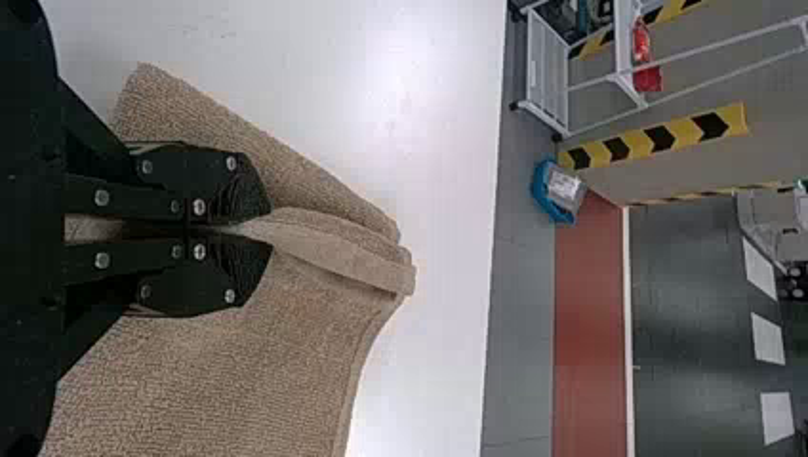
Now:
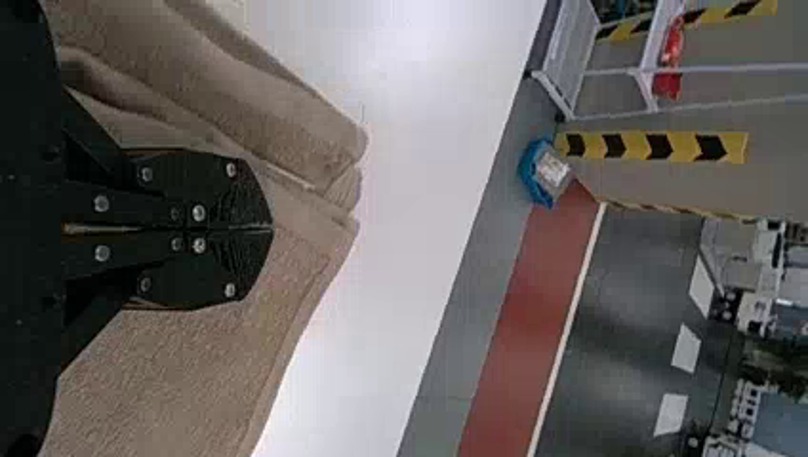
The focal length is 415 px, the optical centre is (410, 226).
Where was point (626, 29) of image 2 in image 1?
[593, 43]
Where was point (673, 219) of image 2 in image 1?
[703, 207]
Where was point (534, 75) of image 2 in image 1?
[521, 105]
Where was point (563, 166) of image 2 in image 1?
[573, 180]
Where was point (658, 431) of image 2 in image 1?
[768, 438]
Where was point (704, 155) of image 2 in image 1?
[707, 134]
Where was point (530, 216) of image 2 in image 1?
[555, 235]
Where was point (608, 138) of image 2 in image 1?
[609, 143]
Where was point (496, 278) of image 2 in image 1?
[539, 305]
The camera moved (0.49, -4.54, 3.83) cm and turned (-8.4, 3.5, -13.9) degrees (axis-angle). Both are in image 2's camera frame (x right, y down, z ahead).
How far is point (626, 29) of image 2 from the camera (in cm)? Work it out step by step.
In image 1: (593, 43)
Lens distortion: small
Corrected for the turn = (593, 43) rotated by (8.4, -3.5, 13.9) degrees = (622, 22)
Shift in y = 22 - 29 = -7 px, too small to triangulate
Depth: about 208.9 cm
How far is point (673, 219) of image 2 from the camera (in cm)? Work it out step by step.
In image 1: (703, 207)
Lens distortion: small
Corrected for the turn = (703, 207) rotated by (8.4, -3.5, 13.9) degrees = (671, 214)
Shift in y = 214 - 219 = -5 px, too small to triangulate
Depth: about 437.4 cm
